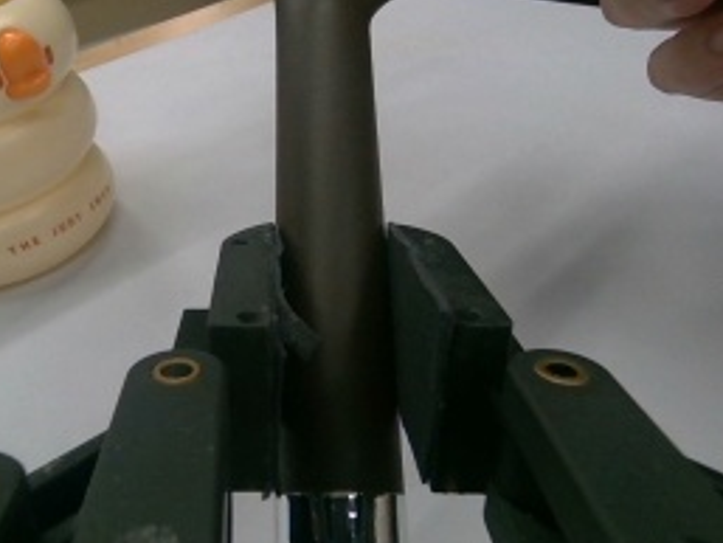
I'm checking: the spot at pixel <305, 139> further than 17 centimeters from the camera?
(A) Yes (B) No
(B)

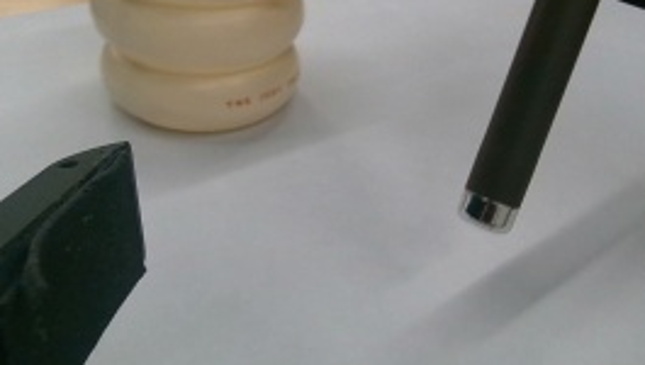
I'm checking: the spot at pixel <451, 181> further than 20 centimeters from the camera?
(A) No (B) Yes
(B)

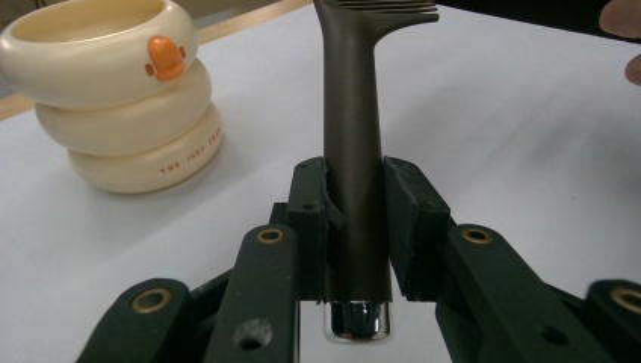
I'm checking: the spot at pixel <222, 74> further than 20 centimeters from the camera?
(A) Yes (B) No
(A)

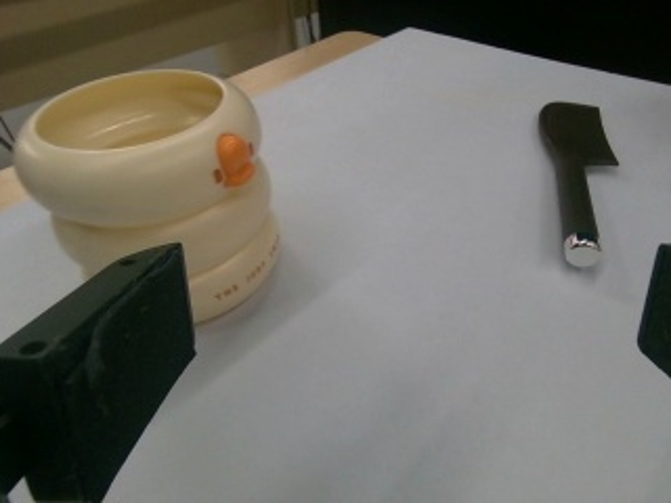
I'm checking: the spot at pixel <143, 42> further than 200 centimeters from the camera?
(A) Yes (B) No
(B)

